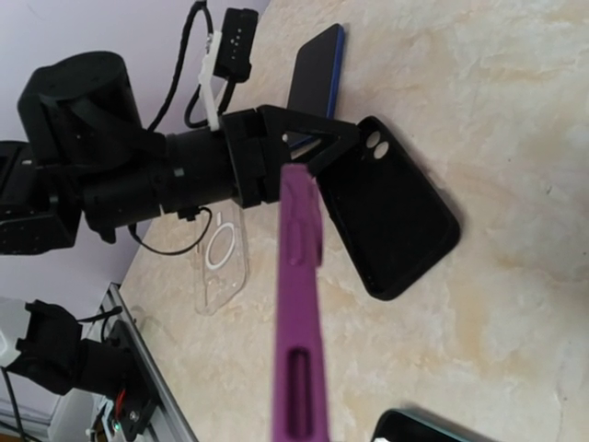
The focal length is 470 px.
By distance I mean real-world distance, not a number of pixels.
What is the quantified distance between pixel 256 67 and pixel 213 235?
0.848ft

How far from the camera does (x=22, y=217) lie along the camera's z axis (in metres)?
0.292

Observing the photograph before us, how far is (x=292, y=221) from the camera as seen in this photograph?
10.8 cm

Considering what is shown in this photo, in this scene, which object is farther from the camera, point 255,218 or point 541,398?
point 255,218

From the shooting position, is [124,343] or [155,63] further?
[155,63]

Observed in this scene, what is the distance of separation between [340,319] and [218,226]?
23.8 centimetres

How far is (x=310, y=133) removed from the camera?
0.341m

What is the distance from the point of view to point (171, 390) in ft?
1.537

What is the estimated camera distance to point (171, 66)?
712 millimetres

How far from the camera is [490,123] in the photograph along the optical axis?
29.7 cm

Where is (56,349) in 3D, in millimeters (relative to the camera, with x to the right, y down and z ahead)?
(-253, 139, 468)

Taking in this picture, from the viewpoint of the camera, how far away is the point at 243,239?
476mm

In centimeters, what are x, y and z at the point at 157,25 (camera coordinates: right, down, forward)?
(-20.5, -30.4, 68.2)

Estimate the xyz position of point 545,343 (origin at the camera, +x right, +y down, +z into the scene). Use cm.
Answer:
(12.9, 6.2, 21.6)

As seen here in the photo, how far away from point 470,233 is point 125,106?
224 mm

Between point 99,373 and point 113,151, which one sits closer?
point 113,151

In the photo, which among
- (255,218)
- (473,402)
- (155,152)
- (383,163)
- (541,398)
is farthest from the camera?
(255,218)

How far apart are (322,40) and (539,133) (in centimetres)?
29.8

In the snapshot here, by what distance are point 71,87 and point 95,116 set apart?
25mm

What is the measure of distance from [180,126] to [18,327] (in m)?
0.418

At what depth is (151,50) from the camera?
689 millimetres

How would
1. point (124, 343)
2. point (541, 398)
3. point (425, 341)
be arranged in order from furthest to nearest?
point (124, 343) > point (425, 341) > point (541, 398)

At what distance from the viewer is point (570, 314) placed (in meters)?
0.212
